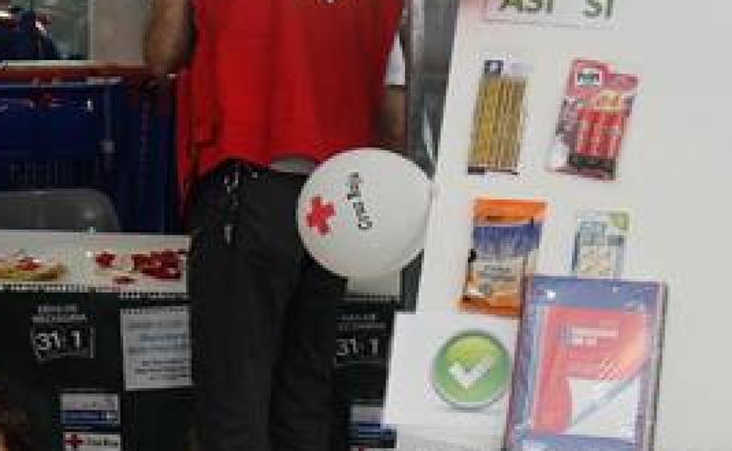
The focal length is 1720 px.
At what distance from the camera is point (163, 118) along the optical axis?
4.15 m

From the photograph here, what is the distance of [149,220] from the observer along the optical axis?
4165 millimetres

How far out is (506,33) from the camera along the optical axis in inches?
94.0

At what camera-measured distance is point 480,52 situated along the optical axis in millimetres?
2381

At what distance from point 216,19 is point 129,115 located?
3.98 ft

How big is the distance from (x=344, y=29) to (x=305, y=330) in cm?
57

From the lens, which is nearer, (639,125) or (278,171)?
(639,125)

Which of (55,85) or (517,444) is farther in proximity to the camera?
(55,85)

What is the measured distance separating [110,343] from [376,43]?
79cm

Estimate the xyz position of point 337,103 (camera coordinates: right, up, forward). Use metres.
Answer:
(-0.05, 0.22, 3.03)

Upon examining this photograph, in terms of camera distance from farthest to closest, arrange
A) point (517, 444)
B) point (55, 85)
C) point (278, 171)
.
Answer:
point (55, 85) > point (278, 171) > point (517, 444)

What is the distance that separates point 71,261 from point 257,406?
0.53 metres

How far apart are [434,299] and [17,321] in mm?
1269

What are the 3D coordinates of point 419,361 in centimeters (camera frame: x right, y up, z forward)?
(7, -18, 230)

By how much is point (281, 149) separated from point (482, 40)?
0.65 m

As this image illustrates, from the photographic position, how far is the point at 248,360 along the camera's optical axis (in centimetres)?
304

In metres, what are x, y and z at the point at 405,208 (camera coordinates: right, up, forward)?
(0.05, 0.02, 2.34)

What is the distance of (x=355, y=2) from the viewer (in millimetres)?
3044

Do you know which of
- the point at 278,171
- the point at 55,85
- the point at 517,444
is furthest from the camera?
the point at 55,85

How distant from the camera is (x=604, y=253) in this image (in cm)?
229

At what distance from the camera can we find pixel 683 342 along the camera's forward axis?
2260 millimetres

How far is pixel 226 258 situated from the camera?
299cm

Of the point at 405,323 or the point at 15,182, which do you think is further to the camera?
the point at 15,182
